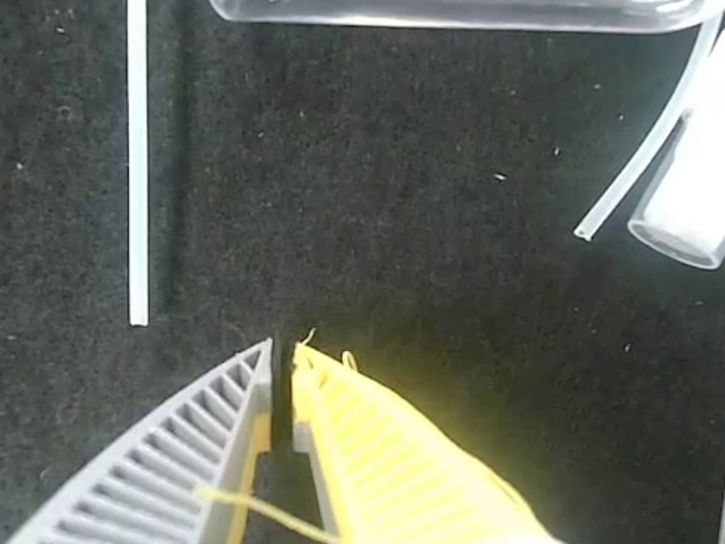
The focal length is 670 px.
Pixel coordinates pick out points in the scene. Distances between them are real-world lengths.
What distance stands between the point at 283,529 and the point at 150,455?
0.06 metres

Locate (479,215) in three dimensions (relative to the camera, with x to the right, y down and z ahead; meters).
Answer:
(0.025, -0.012, 0.142)

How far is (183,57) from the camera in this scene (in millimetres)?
144

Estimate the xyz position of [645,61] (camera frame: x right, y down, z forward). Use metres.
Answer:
(0.057, -0.043, 0.138)

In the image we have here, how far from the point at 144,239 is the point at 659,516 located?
12.2cm

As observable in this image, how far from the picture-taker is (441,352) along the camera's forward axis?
143 mm

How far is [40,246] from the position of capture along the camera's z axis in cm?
14.7

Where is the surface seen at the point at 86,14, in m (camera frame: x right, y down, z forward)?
(-0.061, -0.057, 0.147)

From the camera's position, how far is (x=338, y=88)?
5.58 inches

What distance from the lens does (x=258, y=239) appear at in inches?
5.68

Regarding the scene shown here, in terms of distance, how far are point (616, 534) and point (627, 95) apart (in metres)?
0.09

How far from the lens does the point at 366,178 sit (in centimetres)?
14.3

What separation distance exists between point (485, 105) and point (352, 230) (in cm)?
3.8

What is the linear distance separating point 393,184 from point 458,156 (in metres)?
0.01

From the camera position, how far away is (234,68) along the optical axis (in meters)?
0.14

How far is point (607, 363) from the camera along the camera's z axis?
0.465ft

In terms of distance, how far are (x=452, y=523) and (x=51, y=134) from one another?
117 millimetres

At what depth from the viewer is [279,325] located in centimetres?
14.4
